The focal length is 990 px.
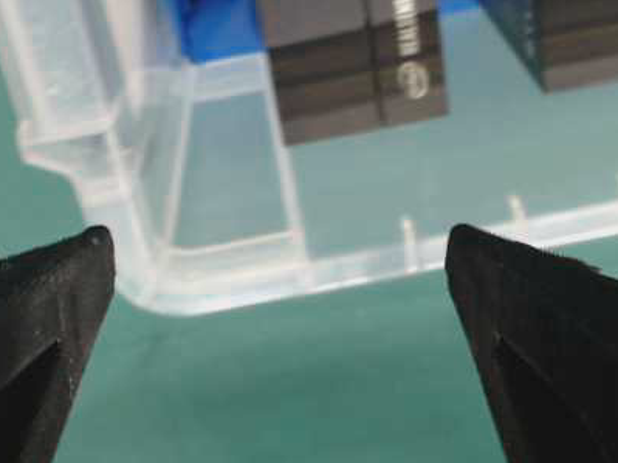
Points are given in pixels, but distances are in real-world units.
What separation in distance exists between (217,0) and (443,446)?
0.27 m

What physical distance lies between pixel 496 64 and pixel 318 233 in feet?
0.34

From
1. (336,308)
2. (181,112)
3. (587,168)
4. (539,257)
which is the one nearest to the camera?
(539,257)

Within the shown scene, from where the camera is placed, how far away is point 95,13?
0.24m

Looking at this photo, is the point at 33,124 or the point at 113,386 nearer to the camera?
the point at 33,124

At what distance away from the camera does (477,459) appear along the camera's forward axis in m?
0.53

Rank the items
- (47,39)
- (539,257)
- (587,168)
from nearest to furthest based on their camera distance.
1. (539,257)
2. (47,39)
3. (587,168)

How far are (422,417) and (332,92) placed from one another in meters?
0.26

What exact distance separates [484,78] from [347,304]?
167 mm

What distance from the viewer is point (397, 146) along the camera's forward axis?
0.31 m

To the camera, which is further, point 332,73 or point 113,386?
point 113,386

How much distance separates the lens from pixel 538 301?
0.12 metres

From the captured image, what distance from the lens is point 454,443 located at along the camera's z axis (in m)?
0.52

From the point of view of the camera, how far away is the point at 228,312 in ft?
1.53

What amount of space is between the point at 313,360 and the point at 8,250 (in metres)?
0.15

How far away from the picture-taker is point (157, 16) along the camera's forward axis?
321 millimetres

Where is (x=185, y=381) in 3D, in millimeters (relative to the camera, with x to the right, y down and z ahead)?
(-61, 74, 485)

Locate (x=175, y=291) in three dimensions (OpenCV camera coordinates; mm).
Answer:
(-36, 17, 269)

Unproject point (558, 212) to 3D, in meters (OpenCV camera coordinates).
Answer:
(0.067, -0.005, 0.266)

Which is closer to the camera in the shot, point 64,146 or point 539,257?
point 539,257

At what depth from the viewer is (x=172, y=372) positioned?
482mm

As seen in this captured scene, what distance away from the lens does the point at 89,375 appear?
1.568 feet

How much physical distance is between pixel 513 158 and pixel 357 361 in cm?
21.7
